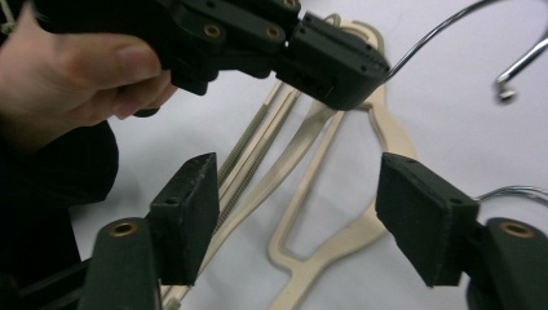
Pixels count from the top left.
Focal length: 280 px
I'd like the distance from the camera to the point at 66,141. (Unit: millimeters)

183 millimeters

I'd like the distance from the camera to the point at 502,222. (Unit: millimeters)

67 millimeters

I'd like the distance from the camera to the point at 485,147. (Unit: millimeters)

189 millimeters

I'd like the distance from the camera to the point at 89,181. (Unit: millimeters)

199 millimeters

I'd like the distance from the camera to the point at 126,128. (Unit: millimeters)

311 millimeters

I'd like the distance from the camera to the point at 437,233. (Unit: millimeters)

72 millimeters

